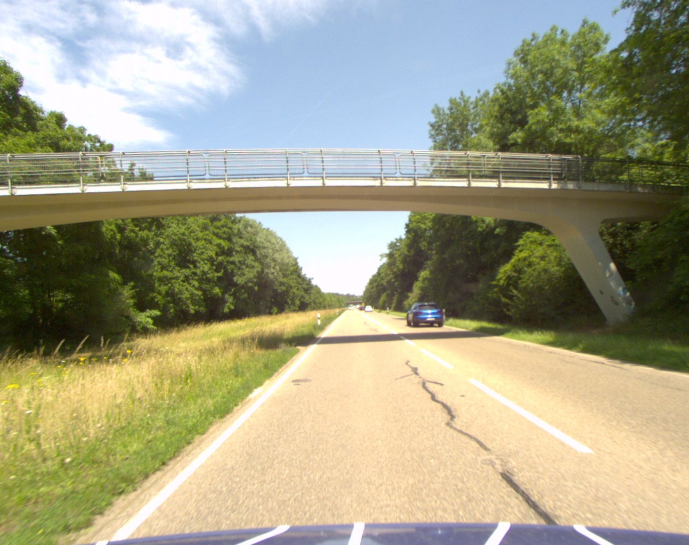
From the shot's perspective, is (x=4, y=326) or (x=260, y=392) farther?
(x=4, y=326)

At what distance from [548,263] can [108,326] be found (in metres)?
28.7

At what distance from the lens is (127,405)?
7.05 meters

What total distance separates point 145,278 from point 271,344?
64.6 ft

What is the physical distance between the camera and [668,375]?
335 inches

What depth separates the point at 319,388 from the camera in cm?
869

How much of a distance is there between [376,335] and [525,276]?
873 centimetres

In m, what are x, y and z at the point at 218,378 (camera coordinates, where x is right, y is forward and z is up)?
(-3.10, 10.55, -2.64)

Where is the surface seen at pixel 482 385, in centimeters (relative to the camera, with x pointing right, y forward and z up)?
(275, 828, -225)

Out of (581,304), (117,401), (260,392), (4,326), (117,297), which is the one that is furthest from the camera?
(117,297)

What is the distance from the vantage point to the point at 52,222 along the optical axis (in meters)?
15.8

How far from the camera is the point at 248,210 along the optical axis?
17057 millimetres

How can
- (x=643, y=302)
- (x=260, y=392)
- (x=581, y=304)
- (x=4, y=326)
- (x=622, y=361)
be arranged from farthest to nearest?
1. (x=4, y=326)
2. (x=581, y=304)
3. (x=643, y=302)
4. (x=622, y=361)
5. (x=260, y=392)

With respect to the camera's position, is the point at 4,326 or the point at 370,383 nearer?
the point at 370,383

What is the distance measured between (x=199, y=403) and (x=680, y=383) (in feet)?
29.8

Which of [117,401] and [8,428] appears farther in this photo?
[117,401]

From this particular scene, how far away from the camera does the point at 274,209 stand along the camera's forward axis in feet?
56.3

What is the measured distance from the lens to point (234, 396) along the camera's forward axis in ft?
25.6

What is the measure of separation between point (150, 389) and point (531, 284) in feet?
71.6

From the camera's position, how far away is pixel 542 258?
24452mm

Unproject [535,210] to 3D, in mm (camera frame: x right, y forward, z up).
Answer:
(7773, 17367, 2483)

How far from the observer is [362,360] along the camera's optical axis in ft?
41.8

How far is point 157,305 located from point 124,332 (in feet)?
14.3
